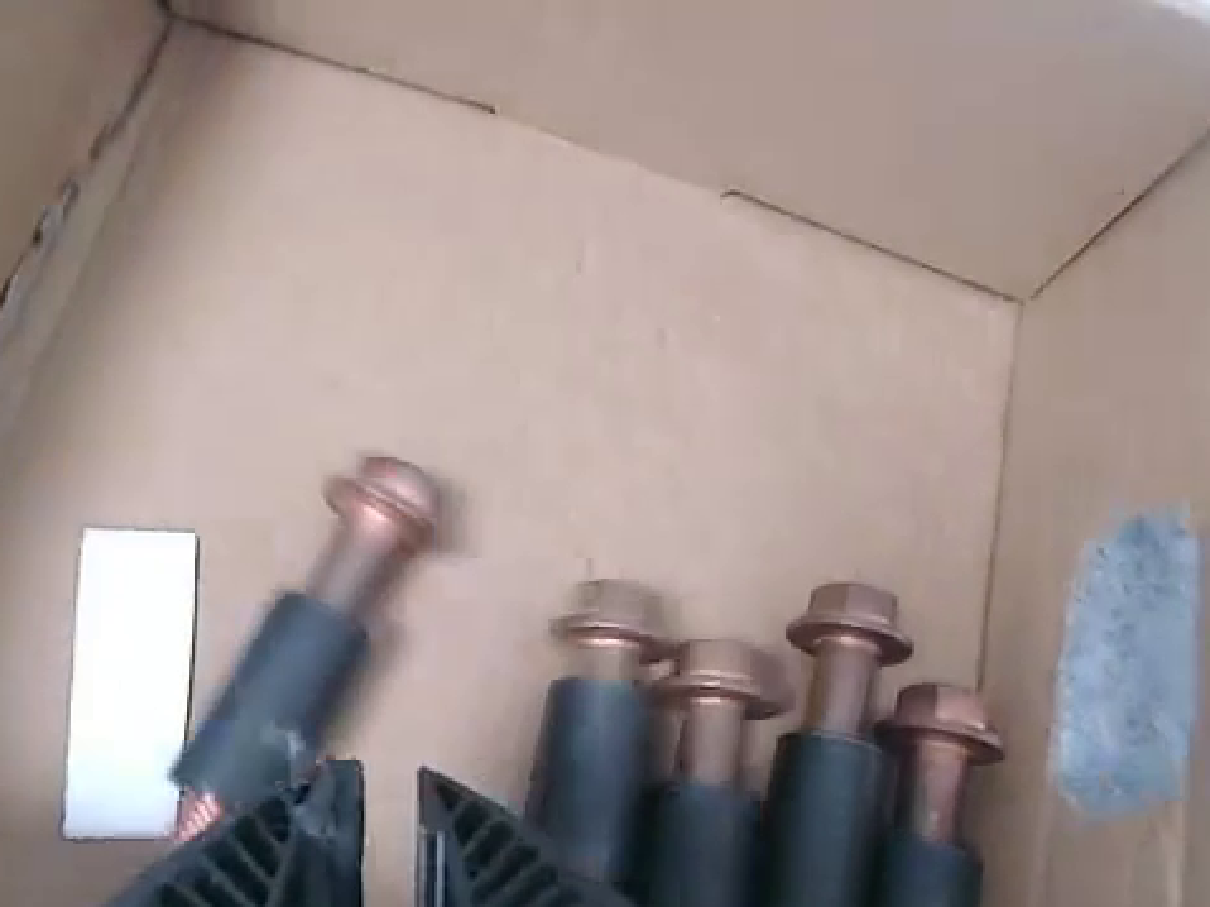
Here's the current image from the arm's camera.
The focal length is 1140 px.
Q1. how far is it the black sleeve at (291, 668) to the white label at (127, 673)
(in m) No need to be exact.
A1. 0.03 metres

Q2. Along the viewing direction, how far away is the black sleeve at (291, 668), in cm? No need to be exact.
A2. Around 18 centimetres.

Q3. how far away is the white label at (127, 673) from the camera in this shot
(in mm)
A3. Roughly 184 millimetres from the viewpoint.

